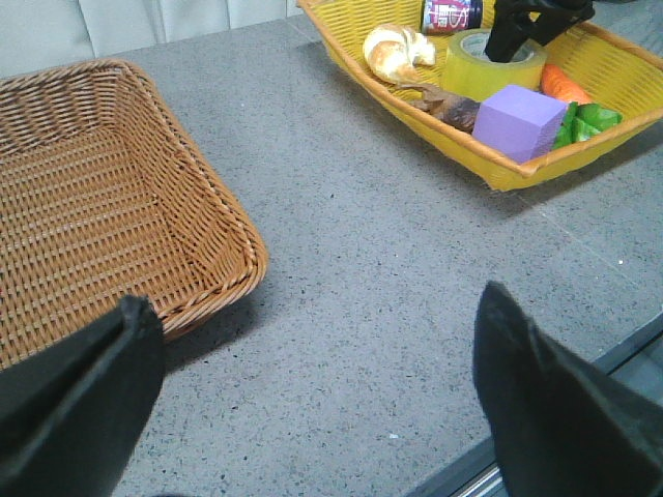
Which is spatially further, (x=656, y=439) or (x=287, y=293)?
(x=287, y=293)

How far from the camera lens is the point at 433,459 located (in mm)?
307

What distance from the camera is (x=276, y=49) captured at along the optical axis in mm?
698

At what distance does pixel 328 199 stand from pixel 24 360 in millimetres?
406

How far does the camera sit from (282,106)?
593 millimetres

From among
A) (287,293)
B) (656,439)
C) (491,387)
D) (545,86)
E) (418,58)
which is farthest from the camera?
(418,58)

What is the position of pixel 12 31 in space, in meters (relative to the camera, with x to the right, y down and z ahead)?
(-0.371, -0.225, 0.594)

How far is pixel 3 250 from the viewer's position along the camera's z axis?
0.402 m

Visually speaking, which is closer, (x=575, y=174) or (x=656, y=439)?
(x=656, y=439)

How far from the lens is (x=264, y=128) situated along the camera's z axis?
559mm

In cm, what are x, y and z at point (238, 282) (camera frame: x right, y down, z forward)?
(-5.9, 3.6, 32.1)

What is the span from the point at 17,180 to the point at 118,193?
0.310 feet

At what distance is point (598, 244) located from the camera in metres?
0.440

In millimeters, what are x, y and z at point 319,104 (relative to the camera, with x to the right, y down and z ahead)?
(-15, -143, 597)

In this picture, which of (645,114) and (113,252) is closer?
(113,252)

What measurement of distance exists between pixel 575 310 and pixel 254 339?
0.796ft

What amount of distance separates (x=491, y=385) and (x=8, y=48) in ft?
2.274

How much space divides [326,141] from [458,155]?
0.485 feet

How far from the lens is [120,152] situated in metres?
0.496

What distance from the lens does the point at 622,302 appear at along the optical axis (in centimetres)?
39.5

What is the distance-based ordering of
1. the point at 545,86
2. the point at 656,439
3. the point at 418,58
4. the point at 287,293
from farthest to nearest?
the point at 418,58 → the point at 545,86 → the point at 287,293 → the point at 656,439

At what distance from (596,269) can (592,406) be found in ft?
1.283

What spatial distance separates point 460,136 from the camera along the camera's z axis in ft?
1.442
